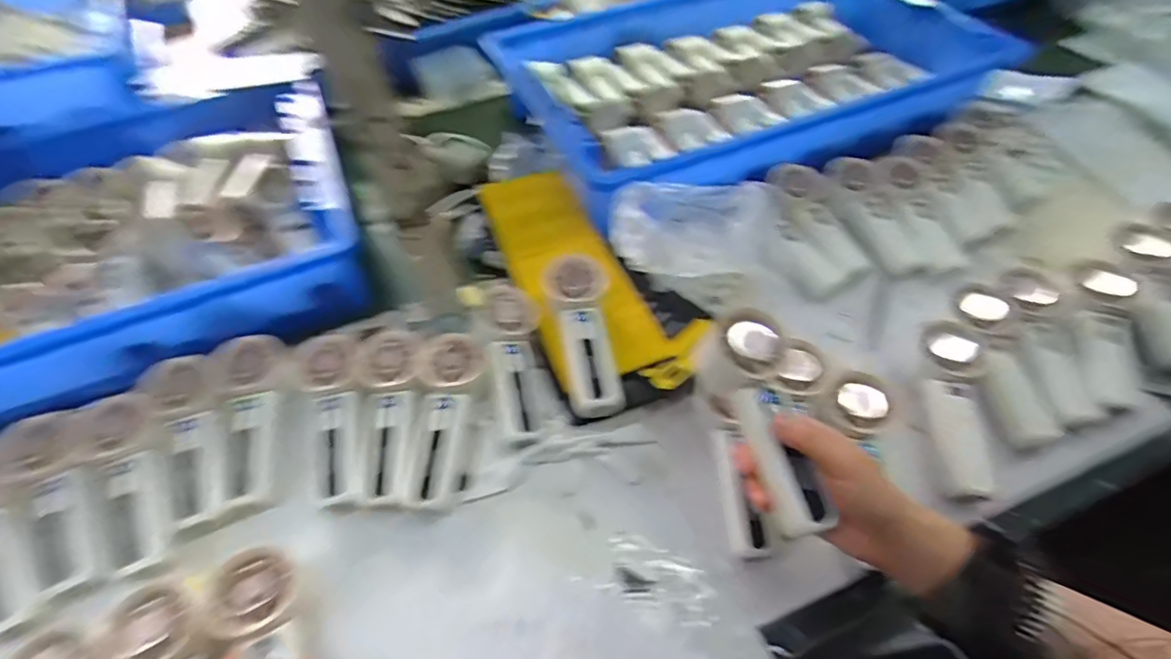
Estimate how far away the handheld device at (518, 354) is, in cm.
49.6
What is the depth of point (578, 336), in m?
0.464
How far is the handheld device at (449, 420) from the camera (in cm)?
47.0
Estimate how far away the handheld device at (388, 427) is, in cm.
47.3
